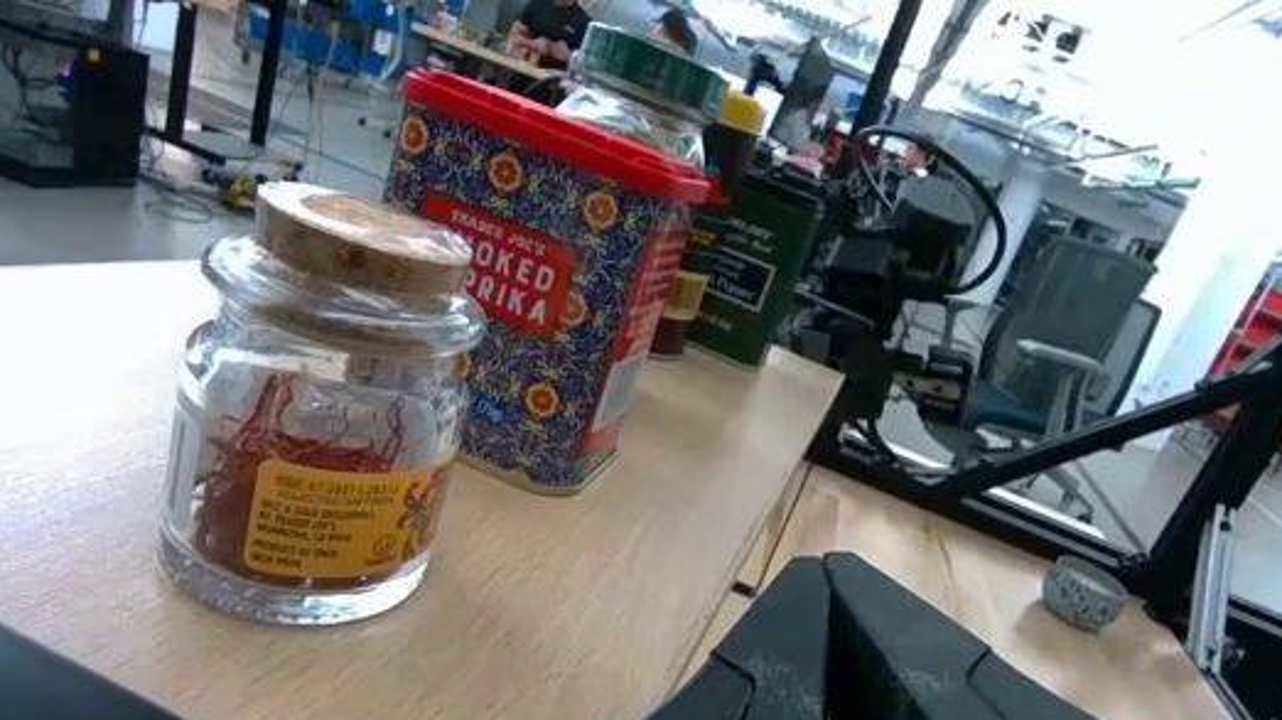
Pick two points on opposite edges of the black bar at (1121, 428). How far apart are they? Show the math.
True size ≈ 30.2 cm
Opposite edges: (944, 493), (1274, 374)
Size in the image = √((1274 - 944)² + (493 - 374)²) = 351 px
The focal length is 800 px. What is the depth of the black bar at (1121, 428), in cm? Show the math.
Depth = focal length × true size / size in the image = 800 × 30.2 / 351 = 68.8 cm
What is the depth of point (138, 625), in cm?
11.0
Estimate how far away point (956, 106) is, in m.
4.736
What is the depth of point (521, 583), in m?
0.155
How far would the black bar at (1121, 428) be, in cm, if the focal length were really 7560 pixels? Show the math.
Depth = focal length × true size / size in the image = 7560 × 30.2 / 351 = 650.5 cm
